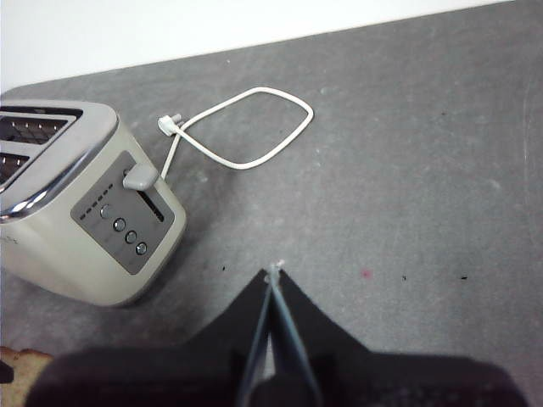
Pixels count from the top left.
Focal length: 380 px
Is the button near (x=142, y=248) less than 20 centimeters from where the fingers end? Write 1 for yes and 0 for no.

0

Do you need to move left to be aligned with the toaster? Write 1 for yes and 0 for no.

1

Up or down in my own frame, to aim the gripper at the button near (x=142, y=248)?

down

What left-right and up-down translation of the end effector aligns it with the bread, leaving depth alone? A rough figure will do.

25 centimeters to the left, 22 centimeters down

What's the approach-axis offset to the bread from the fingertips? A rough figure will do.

~18 centimeters

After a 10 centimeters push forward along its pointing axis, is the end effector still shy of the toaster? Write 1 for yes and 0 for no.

1

